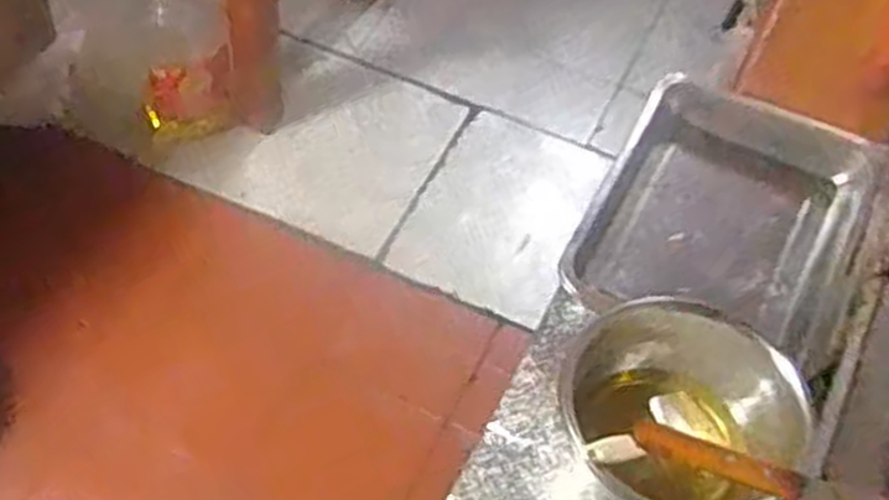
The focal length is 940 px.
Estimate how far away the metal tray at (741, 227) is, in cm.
103.5
